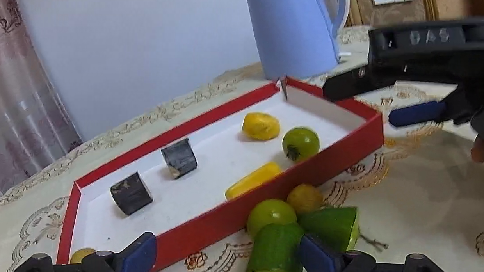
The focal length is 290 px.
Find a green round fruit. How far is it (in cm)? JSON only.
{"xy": [301, 143], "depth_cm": 25.8}
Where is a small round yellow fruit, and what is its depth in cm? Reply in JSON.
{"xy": [260, 125], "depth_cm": 32.8}
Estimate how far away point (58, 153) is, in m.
1.18
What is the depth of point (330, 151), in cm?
22.7
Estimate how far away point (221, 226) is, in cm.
21.8
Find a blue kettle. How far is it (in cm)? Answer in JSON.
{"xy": [294, 30], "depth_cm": 46.6}
